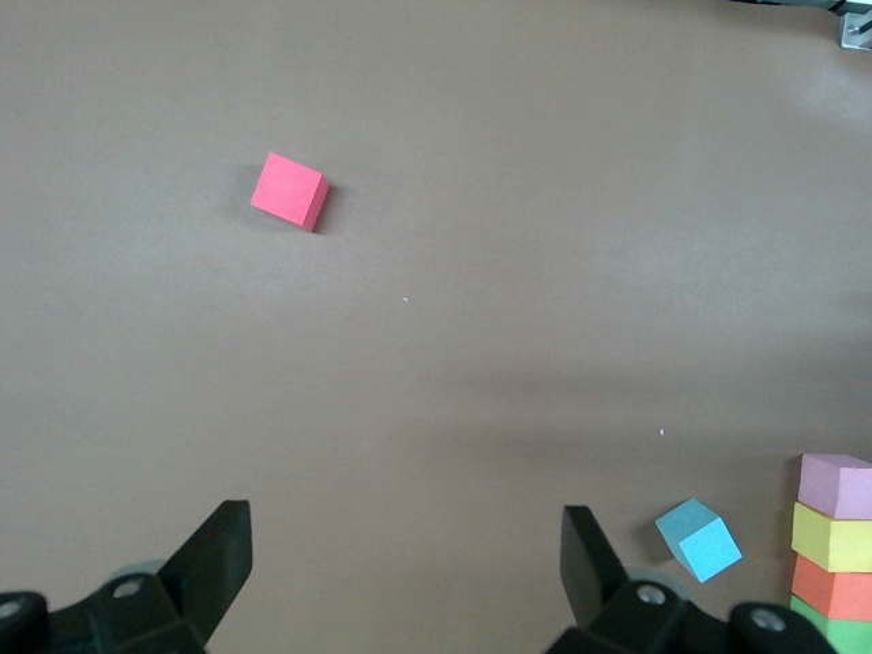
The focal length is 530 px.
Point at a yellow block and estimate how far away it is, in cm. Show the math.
Position in the image: (837, 545)
Endpoints: (825, 569), (837, 521)
Size in the image = sqrt((837 - 825)^2 + (569 - 521)^2) = 49 px
Actual size: about 6.0 cm
Distance from the camera = focal length * actual size / size in the image = 530 * 6.0 / 49 = 64.9 cm
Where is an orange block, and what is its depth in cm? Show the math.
Position in the image: (839, 596)
Endpoints: (827, 616), (838, 572)
Size in the image = sqrt((838 - 827)^2 + (616 - 572)^2) = 45 px
Actual size: about 5.7 cm
Distance from the camera = focal length * actual size / size in the image = 530 * 5.7 / 45 = 67.1 cm
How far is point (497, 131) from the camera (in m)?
0.629
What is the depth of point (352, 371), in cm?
63.5
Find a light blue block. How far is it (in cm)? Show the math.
Position in the image: (698, 537)
Endpoints: (675, 554), (723, 523)
Size in the image = sqrt((723 - 675)^2 + (554 - 523)^2) = 57 px
Actual size: about 6.7 cm
Distance from the camera = focal length * actual size / size in the image = 530 * 6.7 / 57 = 62.3 cm
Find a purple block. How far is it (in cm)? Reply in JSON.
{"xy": [837, 480], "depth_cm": 63.3}
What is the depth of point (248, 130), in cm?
60.9
